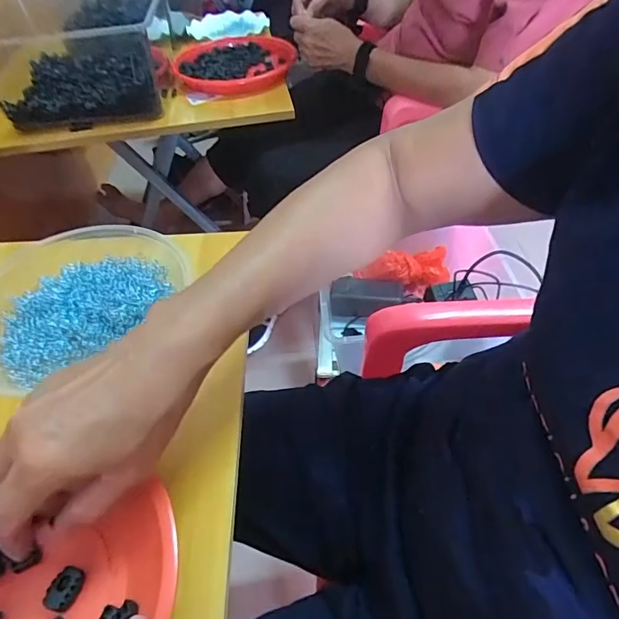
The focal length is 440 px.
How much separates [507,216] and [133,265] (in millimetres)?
326

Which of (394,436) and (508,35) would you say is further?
(508,35)

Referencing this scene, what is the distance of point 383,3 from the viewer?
89.8 cm

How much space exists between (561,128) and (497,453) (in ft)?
0.65

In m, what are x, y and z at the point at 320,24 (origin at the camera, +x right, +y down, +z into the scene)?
(0.018, -0.474, 0.735)

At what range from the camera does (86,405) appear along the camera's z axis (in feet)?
0.73

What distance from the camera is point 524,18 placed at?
1.983 ft

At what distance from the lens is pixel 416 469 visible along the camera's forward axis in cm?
34.5

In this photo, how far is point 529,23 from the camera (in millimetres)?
607

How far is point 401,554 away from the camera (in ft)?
1.06

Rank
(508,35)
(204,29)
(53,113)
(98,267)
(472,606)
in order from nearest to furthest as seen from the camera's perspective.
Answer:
(472,606) → (98,267) → (508,35) → (53,113) → (204,29)

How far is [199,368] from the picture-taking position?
24.6 centimetres

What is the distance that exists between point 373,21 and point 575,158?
86.2 centimetres

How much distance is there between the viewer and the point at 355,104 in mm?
781

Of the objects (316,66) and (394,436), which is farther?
(316,66)

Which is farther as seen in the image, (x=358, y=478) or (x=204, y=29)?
(x=204, y=29)

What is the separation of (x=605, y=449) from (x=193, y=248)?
422 millimetres

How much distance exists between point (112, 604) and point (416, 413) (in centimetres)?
27.2

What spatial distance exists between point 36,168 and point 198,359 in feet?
3.53

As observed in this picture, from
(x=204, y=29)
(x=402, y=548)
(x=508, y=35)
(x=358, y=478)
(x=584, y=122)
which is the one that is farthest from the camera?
(x=204, y=29)

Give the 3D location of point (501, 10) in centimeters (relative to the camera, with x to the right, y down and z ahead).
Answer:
(27.3, -42.6, 62.9)

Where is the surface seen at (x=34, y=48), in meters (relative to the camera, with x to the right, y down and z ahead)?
(-0.539, -0.511, 0.866)

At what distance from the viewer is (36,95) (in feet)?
2.67
